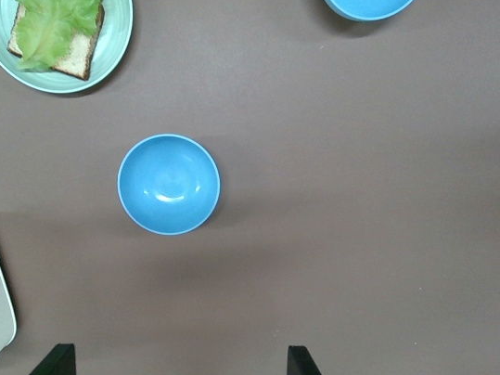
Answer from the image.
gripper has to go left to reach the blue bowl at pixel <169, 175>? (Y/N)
Y
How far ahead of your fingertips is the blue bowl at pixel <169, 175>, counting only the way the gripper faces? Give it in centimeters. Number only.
35.2
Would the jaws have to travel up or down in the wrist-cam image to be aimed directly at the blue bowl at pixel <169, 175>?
up
